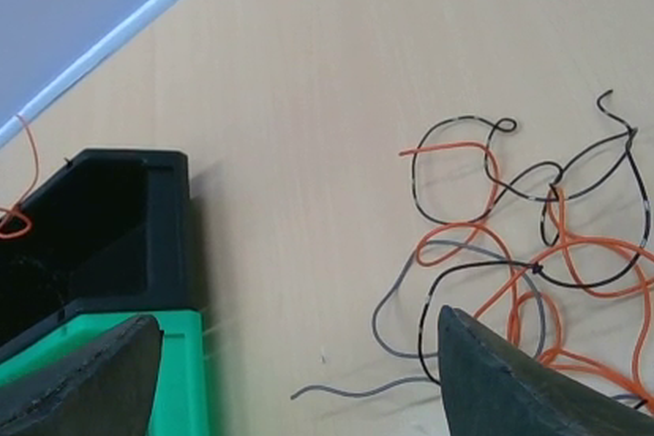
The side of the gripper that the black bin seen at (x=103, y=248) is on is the left.
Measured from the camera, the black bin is 488 mm away.
